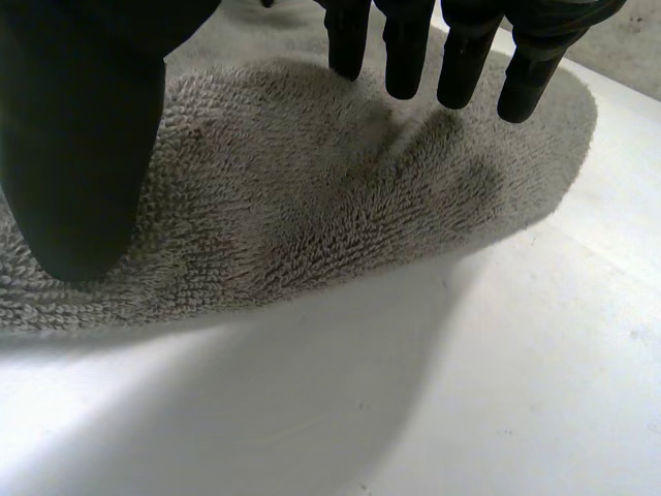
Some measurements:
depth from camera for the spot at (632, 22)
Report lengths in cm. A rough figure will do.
Roughly 57 cm
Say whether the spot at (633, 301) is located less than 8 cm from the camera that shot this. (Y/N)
N
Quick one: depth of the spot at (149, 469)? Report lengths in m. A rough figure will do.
Roughly 0.10 m
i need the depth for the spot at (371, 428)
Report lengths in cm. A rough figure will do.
Roughly 12 cm
